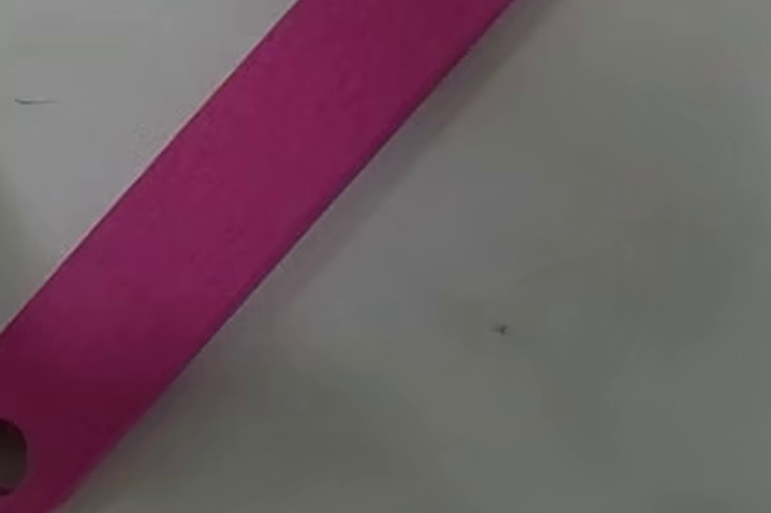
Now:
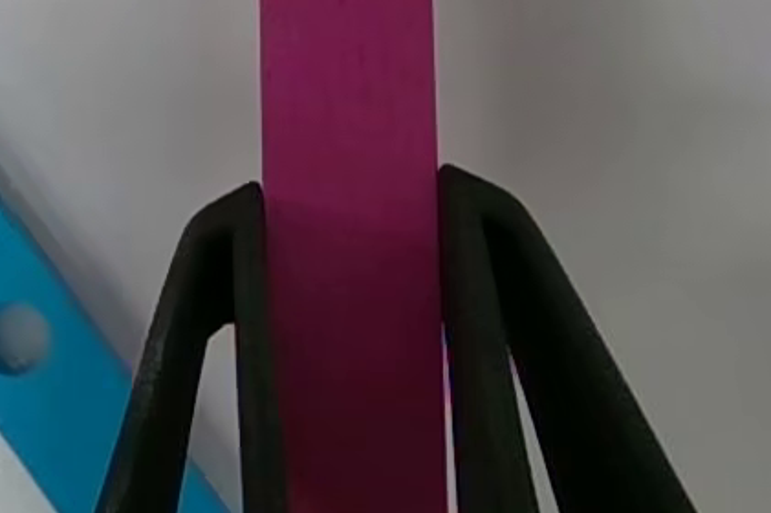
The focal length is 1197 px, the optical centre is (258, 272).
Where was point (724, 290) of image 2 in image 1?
out of view
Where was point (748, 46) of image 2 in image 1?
out of view
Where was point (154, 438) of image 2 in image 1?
on the gripper
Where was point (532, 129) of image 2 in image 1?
out of view
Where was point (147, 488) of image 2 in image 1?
on the gripper
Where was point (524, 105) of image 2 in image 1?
out of view
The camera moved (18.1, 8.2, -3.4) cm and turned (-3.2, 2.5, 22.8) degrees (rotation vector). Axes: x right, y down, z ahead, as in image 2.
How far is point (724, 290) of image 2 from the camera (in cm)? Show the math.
Same point in image 1: out of view, so can't triangulate
Depth by eye ≈ 15.4 cm
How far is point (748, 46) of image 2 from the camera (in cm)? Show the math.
Same point in image 1: out of view, so can't triangulate
Depth by eye ≈ 15.5 cm
